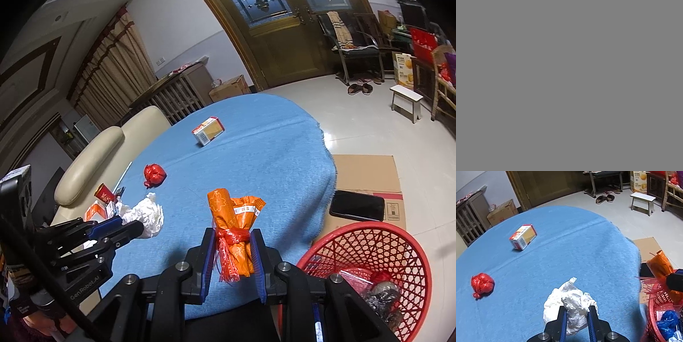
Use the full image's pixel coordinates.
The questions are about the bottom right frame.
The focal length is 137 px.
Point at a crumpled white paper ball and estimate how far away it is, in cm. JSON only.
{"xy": [570, 311], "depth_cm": 13.0}
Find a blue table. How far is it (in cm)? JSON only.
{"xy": [553, 260], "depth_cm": 35.7}
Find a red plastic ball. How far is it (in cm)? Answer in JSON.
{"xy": [482, 284], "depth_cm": 31.8}
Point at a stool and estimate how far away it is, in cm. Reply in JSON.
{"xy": [643, 196], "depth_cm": 135.0}
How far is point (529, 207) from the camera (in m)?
2.358
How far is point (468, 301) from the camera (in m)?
0.340
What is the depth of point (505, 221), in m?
0.656
